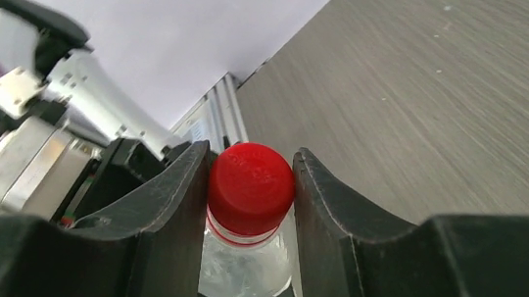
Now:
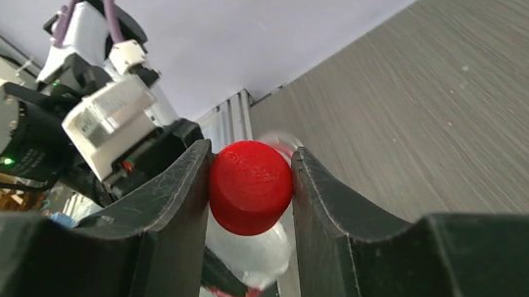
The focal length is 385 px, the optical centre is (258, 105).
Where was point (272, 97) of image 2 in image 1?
[257, 75]
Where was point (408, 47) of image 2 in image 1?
out of view
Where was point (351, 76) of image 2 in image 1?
[331, 39]
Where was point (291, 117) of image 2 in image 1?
[277, 93]
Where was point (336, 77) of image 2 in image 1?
[316, 43]
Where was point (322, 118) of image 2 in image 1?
[308, 88]
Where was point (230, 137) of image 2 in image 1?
[221, 126]
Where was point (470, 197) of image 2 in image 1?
[470, 147]
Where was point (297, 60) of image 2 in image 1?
[276, 32]
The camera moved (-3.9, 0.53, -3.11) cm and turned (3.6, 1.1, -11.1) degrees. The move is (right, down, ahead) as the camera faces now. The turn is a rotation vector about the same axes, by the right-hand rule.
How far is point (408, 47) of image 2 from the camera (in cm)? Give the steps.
In image 1: out of view, so can't triangulate
Depth ≈ 63.2 cm
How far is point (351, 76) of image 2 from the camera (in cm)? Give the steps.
In image 1: (331, 39)
Lens distortion: small
Corrected for the turn = (331, 39) rotated by (-3.6, -1.1, 11.1) degrees = (332, 78)
Parallax in x = 332 − 351 = -19 px
Pixels from centre = 332 − 258 = 74 px
Depth = (focal length × move right − pixels from centre × move ahead) ÷ parallax = (385 × (-3.9) − 74 × (-3.11)) ÷ (-19) = (-1501.5 − (-230.14)) ÷ (-19) = -1271.36 ÷ (-19) = 66.9 cm
